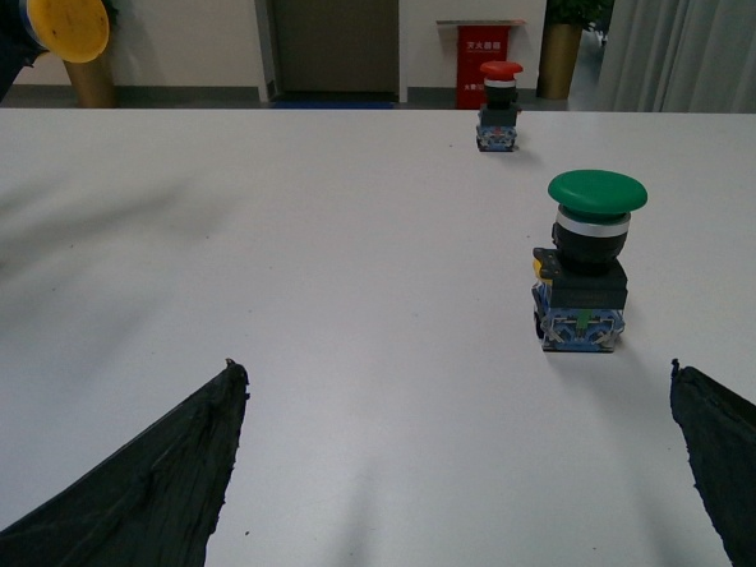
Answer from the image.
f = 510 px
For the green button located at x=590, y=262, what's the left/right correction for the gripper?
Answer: right 67 mm
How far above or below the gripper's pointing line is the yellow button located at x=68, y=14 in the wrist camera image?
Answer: up 53 mm
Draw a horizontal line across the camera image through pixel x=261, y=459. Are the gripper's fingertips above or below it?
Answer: above
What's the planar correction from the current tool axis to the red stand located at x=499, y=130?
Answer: right 74 mm, down 57 mm
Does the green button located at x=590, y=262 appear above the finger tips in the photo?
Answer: yes
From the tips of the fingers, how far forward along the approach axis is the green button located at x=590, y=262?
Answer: ~109 mm
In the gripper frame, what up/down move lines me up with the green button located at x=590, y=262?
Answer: down 35 mm
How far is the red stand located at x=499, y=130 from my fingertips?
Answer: ~405 mm
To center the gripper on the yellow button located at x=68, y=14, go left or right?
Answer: left
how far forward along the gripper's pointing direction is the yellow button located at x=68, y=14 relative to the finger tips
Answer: ~196 mm
